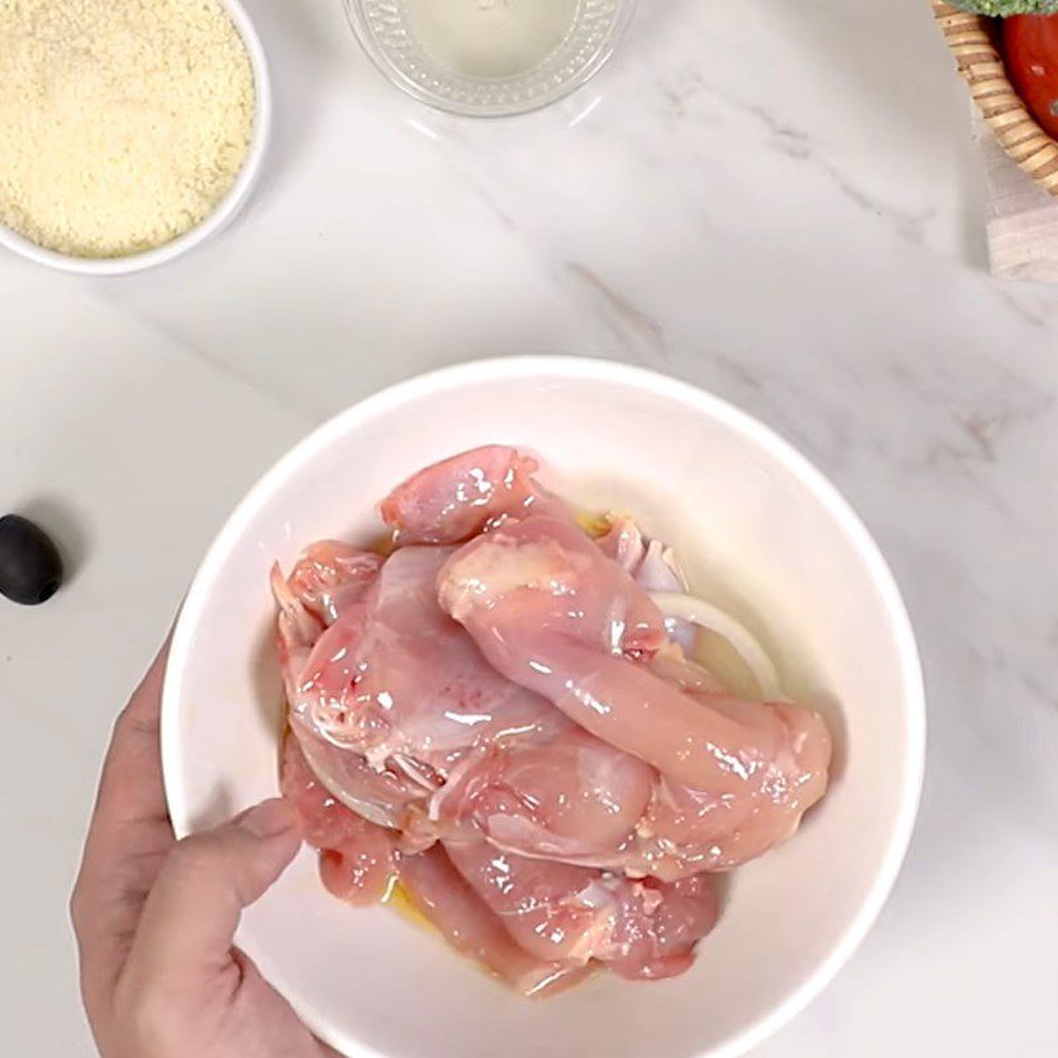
Estimate the distance between the camera and the raw chicken piece located at (619, 694). Answer in millimeters. Answer: ~635 mm.
Estimate the distance between the camera and the point at (1008, 515). Answer in millimeters. Answer: ~718 mm.
Estimate the distance between the camera and the point at (442, 184). Answer in millimeters. Answer: ~734 mm.
Estimate the distance between the camera and the point at (314, 308). Answer in millimeters. Answer: ~735 mm.
Estimate the distance between the camera and the point at (1048, 337). Answer in millimeters. Answer: ~721 mm.
how far is it the point at (1048, 337) to the raw chicken piece located at (619, 694)
Answer in millimeters. Answer: ~174 mm.
